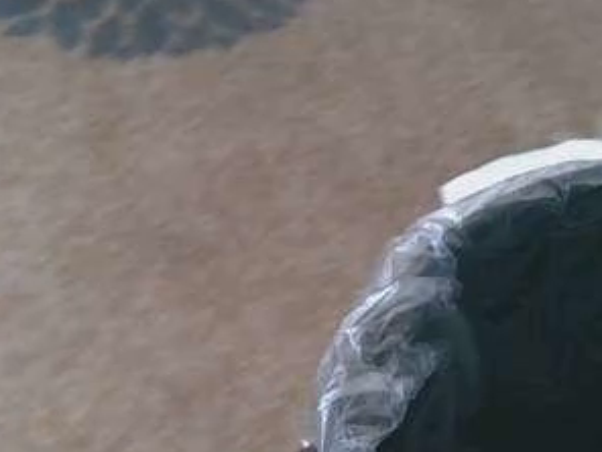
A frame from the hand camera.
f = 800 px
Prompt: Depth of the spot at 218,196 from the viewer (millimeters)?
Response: 557 mm

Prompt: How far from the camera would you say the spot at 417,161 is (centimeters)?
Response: 60.0 cm

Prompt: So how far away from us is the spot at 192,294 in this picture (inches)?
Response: 20.0 in

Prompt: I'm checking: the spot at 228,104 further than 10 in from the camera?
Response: yes

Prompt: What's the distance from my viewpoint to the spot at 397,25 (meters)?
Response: 0.688 m

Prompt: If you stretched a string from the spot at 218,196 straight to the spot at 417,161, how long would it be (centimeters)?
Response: 15.2 cm

